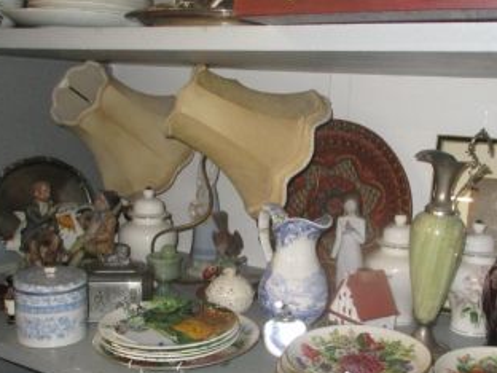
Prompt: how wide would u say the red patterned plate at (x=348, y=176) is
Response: About 0.25 metres.

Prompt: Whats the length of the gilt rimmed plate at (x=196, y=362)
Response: Around 0.26 metres long.

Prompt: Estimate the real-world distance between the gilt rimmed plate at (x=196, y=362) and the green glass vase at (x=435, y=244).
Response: Looks like 0.40 metres.

